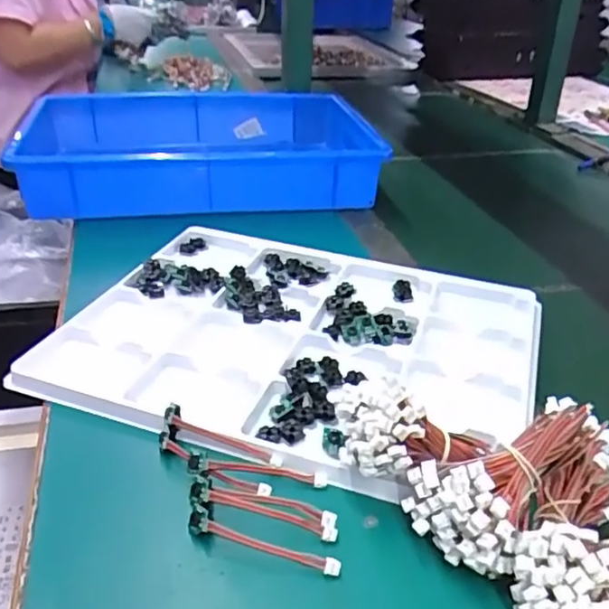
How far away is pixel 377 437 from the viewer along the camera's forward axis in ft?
1.12

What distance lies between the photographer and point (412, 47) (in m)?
1.63

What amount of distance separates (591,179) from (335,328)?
660mm

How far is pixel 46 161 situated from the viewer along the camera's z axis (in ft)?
2.11

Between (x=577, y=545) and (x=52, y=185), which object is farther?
(x=52, y=185)

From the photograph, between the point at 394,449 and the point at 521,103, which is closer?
the point at 394,449

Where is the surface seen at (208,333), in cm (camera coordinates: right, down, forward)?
(-8.0, 2.5, 51.3)

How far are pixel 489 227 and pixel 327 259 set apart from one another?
13.49 inches

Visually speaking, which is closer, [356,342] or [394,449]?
[394,449]

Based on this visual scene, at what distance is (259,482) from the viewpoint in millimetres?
372

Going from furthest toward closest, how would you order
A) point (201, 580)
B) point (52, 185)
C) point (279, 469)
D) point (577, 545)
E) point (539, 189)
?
point (539, 189) → point (52, 185) → point (279, 469) → point (201, 580) → point (577, 545)

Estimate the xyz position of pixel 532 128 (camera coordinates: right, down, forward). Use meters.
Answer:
(0.434, -0.334, 1.180)

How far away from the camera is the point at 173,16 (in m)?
1.39

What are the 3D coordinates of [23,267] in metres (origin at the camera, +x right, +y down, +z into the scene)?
(-0.511, -0.066, 1.123)

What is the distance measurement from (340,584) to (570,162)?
0.96 m

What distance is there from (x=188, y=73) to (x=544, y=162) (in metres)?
0.71

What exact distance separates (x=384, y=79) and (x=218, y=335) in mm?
1368

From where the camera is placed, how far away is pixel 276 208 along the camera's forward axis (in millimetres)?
738

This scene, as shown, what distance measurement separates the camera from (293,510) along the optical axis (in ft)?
1.15

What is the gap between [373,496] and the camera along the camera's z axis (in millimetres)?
371

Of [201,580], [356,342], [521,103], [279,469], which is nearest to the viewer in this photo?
[201,580]

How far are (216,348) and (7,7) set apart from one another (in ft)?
3.21

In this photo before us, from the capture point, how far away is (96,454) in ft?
1.34
